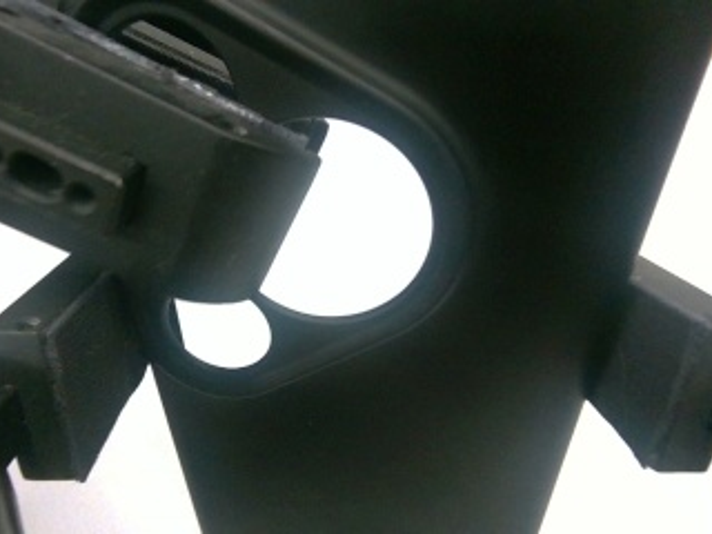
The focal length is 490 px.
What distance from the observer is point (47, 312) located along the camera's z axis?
6.6 centimetres

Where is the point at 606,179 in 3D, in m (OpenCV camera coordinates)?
(0.034, -0.012, 0.069)

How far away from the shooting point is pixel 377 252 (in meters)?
0.271

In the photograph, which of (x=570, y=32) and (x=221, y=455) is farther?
(x=221, y=455)

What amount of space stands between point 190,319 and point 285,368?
7.73 inches

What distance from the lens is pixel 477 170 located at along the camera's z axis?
0.069 metres

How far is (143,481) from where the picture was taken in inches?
8.24

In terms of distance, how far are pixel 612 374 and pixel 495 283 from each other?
0.089 feet

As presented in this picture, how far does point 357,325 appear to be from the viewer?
0.267 ft

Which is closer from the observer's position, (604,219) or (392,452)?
(604,219)

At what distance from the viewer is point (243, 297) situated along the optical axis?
6.5 cm

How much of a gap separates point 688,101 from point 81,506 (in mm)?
253

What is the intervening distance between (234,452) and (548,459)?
6.0 cm

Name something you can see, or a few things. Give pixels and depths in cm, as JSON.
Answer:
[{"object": "case", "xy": [508, 223], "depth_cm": 7.3}]

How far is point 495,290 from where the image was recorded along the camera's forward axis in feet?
0.255

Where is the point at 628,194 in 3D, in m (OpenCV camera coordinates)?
(0.038, -0.010, 0.071)

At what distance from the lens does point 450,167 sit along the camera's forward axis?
6.8 centimetres

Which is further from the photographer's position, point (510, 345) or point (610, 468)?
point (610, 468)
